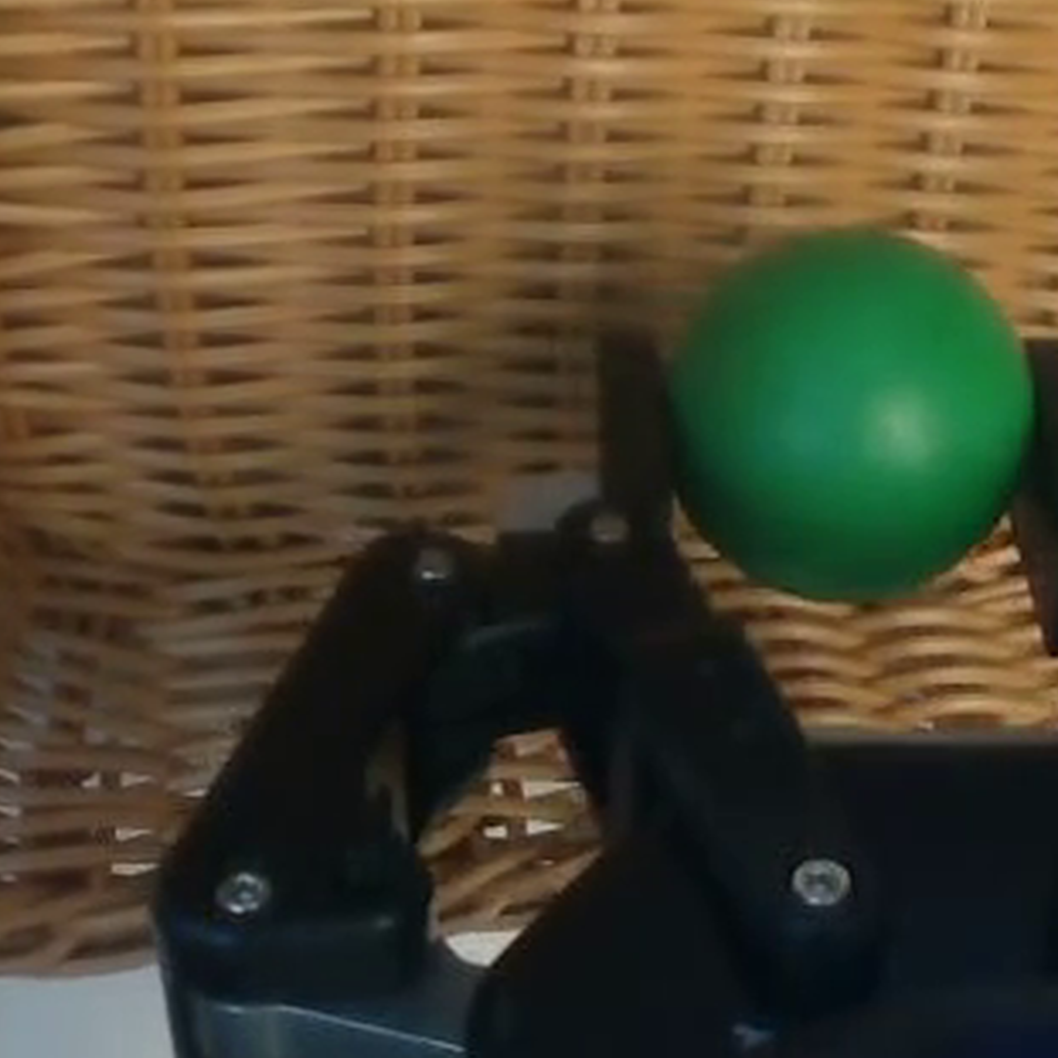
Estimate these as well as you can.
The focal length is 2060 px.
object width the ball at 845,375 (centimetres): 3.5
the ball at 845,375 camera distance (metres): 0.197
